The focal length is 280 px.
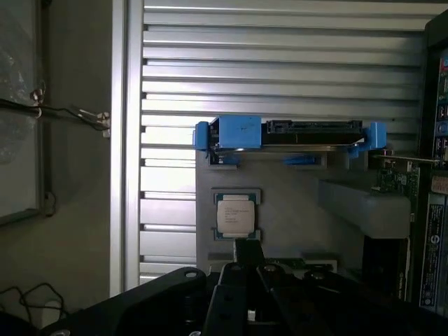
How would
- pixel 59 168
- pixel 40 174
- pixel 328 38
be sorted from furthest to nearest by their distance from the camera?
pixel 59 168
pixel 40 174
pixel 328 38

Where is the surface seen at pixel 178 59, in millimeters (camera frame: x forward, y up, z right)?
(326, 133, -54)

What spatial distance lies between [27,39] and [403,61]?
4.012 ft

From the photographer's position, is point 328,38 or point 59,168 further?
point 59,168

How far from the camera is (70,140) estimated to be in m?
1.144

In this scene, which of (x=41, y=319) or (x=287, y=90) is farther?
(x=41, y=319)

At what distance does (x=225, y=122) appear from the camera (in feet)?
0.553

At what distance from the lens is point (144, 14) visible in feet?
1.064

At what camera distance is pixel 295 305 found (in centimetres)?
8.1

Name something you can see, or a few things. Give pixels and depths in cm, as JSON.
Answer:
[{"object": "grey holder", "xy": [294, 211], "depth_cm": 32.3}]

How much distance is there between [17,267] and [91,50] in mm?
978

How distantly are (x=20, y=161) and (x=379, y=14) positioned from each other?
1.201 meters

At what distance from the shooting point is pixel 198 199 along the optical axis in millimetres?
325

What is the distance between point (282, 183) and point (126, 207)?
0.192 meters

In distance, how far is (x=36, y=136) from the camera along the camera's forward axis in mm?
1052

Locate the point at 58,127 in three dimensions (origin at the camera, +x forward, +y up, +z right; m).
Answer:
(1.142, 0.185, -0.690)

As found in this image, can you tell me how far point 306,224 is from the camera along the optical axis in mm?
324

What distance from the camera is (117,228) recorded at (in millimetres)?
334
